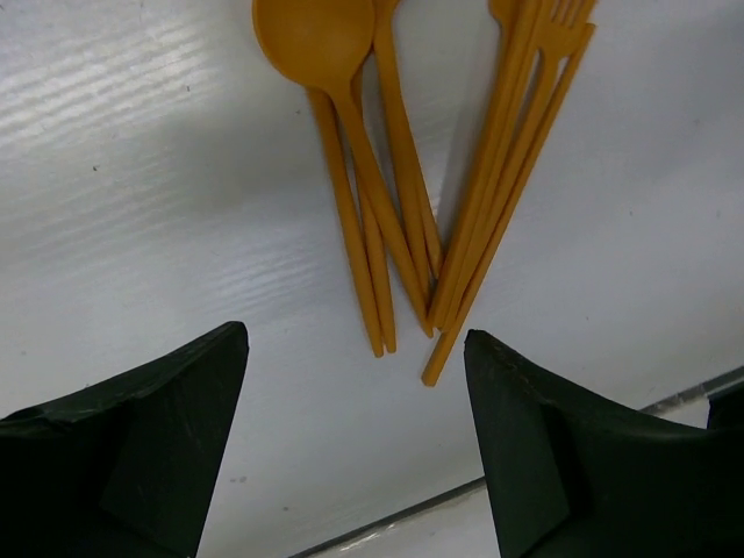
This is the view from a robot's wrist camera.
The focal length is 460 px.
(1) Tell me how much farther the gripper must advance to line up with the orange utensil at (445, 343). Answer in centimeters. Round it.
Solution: 5 centimetres ahead.
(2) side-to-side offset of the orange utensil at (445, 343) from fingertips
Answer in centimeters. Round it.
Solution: My estimate is 4 centimetres to the right.
